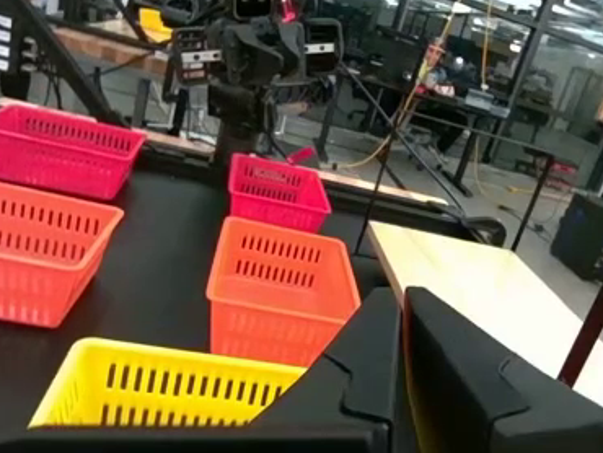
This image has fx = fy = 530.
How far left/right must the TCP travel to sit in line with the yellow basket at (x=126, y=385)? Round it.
Left by 15 cm

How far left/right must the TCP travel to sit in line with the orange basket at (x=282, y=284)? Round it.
Left by 9 cm

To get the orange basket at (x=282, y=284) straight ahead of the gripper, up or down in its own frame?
Down

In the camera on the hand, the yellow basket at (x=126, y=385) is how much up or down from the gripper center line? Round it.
Down by 13 cm

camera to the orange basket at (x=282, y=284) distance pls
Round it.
About 54 cm

